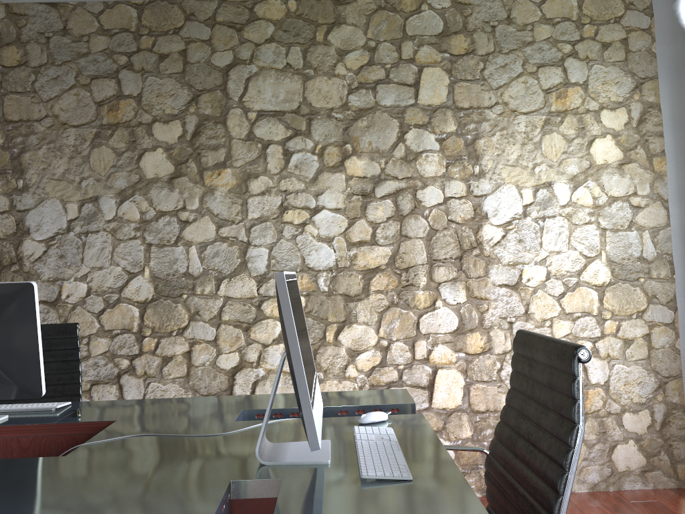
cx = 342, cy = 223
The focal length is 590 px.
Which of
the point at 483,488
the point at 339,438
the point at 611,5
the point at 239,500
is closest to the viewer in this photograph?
the point at 239,500

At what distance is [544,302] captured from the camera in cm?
325

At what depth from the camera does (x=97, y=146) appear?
326 cm

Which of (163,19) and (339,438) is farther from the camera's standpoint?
(163,19)

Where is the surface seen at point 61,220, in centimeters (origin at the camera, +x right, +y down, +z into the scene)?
(-153, -2, 323)

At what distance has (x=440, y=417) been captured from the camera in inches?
125

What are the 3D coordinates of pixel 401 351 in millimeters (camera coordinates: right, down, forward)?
(317, 692, 3206)

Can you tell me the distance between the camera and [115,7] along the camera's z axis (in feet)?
10.9

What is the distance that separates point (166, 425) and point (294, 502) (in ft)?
2.77

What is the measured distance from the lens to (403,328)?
321 centimetres

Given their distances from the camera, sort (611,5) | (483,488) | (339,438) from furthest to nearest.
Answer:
(611,5) > (483,488) > (339,438)

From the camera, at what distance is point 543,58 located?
336 cm

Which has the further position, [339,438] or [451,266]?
[451,266]

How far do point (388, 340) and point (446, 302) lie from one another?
38cm

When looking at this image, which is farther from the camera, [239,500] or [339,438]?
[339,438]

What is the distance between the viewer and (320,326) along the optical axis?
321 centimetres

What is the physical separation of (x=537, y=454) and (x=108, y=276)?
98.0 inches

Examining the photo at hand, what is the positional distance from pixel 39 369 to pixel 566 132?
283 centimetres

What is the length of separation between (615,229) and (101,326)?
287cm

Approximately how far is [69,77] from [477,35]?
2302 mm

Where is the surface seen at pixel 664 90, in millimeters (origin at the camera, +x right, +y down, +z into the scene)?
(1840, -764, 3383)

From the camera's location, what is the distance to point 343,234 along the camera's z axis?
326 cm

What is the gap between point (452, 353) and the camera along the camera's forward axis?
3207mm
